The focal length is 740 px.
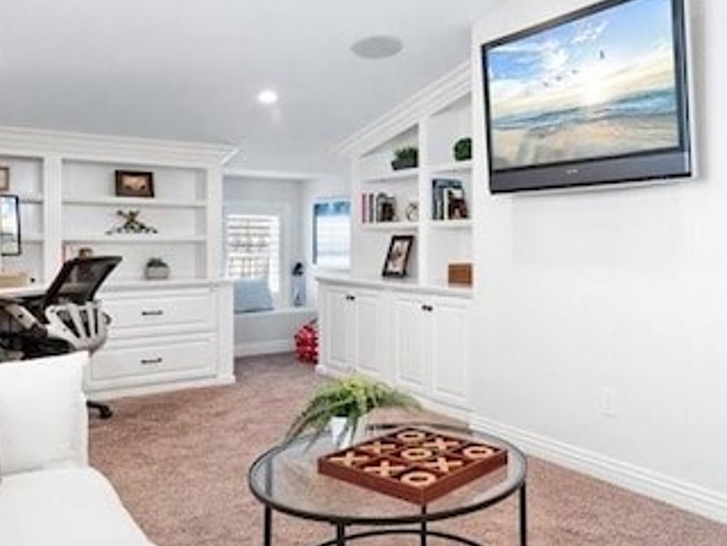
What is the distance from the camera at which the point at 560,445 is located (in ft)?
11.7

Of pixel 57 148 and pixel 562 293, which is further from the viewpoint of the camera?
pixel 57 148

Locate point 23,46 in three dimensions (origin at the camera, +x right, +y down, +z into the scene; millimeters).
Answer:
(-1866, -1274, 4393)

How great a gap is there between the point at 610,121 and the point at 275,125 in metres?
3.46

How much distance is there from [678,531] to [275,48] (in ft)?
11.3

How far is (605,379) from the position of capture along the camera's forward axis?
10.9 ft

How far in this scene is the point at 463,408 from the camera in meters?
4.53

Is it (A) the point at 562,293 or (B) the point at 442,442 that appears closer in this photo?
(B) the point at 442,442

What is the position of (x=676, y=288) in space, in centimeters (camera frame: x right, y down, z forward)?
(131, 7, 295)

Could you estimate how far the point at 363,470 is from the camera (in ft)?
6.57

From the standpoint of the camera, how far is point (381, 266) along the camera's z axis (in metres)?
6.09

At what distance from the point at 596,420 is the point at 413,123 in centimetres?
281

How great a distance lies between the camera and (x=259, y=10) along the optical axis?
406 cm

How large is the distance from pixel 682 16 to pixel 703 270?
1.00 m

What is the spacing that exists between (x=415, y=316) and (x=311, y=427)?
262 centimetres

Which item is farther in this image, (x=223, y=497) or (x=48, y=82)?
(x=48, y=82)

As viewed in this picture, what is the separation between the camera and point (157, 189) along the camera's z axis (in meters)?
6.44

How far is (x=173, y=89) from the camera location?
5131 mm

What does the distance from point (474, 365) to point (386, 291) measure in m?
1.22

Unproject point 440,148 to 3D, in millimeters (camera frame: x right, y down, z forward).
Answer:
(560, -887, 5191)

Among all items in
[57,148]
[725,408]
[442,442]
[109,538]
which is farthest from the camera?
[57,148]

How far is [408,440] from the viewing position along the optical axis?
2.26m

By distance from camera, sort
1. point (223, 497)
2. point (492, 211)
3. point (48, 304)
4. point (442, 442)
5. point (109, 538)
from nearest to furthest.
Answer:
1. point (109, 538)
2. point (442, 442)
3. point (223, 497)
4. point (492, 211)
5. point (48, 304)
